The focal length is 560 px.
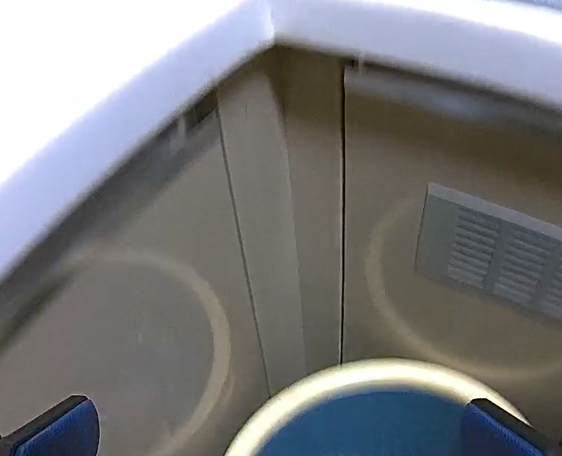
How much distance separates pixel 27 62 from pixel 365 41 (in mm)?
179

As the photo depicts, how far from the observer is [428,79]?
315mm

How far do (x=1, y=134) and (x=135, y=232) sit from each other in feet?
0.324

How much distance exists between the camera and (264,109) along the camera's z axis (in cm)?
37.1

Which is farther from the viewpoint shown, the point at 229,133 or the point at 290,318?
the point at 290,318

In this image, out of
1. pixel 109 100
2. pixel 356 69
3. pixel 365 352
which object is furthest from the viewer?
pixel 365 352

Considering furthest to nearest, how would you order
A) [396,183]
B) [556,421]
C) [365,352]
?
1. [365,352]
2. [556,421]
3. [396,183]

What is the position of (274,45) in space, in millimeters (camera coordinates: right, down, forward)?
(-4, -119, 354)

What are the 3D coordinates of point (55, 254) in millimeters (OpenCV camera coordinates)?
(-102, 11, 242)

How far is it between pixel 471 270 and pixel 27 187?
1.016 ft

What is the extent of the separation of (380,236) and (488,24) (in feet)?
0.672

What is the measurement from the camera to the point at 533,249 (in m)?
0.351

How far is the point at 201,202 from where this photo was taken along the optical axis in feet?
1.105

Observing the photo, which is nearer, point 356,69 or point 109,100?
point 109,100

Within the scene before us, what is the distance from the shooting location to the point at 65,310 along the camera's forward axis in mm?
258

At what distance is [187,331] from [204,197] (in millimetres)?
94

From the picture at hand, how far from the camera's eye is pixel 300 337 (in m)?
0.568

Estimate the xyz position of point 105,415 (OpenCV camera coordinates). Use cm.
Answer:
(-10.4, 11.0, 30.9)

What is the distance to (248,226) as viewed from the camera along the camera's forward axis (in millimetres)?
399

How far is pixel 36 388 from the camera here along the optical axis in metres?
0.250

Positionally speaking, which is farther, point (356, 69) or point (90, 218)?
point (356, 69)

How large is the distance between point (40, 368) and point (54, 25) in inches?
7.54

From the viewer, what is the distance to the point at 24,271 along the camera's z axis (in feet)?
0.742
